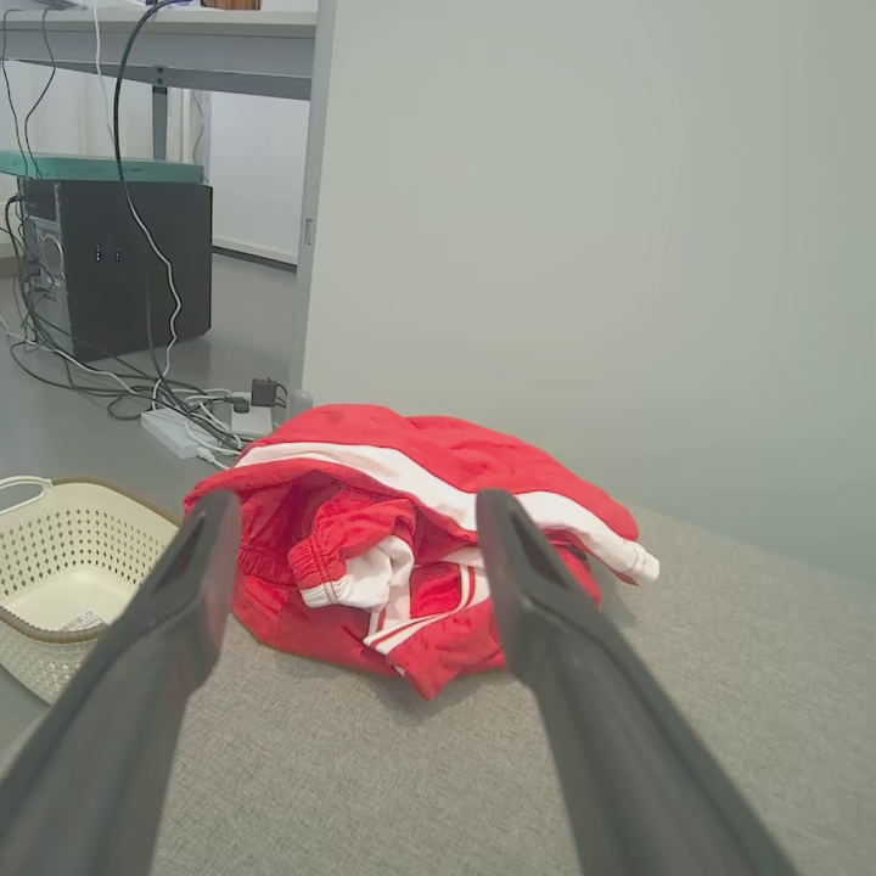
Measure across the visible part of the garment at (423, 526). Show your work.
Actual size ≈ 21.1 cm
Edge pixels: (247, 629), (548, 455)
Size in pixels = √((548 − 247)² + (629 − 455)²) = 348 px
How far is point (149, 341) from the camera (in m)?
1.766
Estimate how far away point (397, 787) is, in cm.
24.6
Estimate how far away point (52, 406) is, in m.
1.388
